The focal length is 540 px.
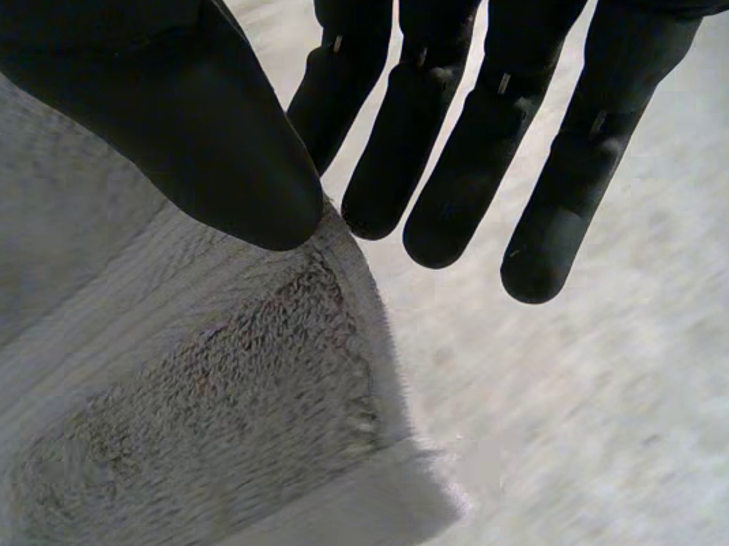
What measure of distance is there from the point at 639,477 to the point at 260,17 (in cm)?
72.7

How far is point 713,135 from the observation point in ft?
2.81

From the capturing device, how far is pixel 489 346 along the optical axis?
63.2cm

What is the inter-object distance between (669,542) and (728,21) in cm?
87.4

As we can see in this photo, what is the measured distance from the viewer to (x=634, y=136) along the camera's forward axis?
798mm

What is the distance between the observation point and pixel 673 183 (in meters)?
0.80

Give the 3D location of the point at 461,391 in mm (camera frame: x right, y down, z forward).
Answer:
(110, 134, 606)

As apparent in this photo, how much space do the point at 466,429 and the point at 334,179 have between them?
321 millimetres

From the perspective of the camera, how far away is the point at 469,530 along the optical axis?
1.864ft

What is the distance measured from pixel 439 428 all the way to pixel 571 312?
0.24 m

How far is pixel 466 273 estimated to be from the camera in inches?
25.50

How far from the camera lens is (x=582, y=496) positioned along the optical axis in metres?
0.62

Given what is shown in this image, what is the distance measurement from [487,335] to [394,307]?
12.1 centimetres

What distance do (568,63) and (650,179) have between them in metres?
0.21

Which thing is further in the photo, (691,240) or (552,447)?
(691,240)

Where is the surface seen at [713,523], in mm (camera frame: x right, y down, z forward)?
(444, 319, 670)

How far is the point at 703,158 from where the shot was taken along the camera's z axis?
0.84 metres

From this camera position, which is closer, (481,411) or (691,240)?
(481,411)

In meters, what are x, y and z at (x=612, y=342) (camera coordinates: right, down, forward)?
(0.321, 0.090, 0.691)

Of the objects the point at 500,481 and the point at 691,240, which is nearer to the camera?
the point at 500,481

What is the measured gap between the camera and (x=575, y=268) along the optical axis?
69.9 centimetres
